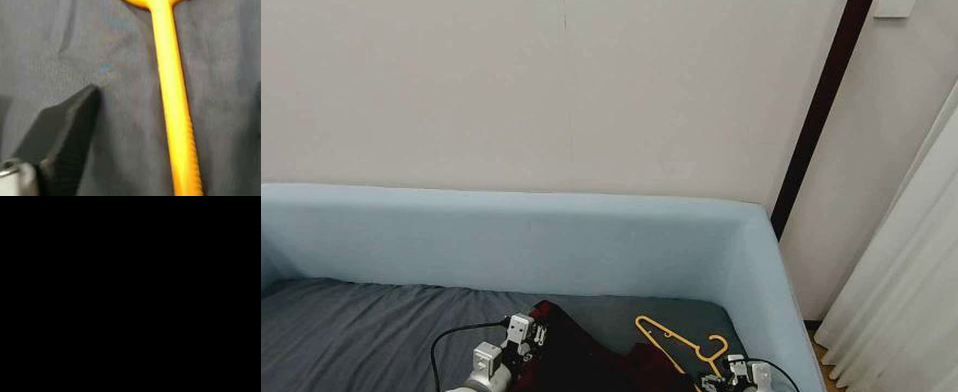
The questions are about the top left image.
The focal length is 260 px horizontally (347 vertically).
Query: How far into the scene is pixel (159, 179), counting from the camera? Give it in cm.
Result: Close to 12 centimetres.
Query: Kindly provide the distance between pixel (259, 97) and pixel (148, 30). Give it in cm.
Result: Just about 6 centimetres.
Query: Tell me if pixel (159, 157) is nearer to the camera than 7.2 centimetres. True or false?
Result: false
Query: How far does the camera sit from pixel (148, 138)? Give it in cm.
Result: About 12 centimetres from the camera.
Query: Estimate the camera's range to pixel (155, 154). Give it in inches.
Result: Pixel (155, 154) sits about 5 inches away.
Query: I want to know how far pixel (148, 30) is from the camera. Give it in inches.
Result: Around 5 inches.
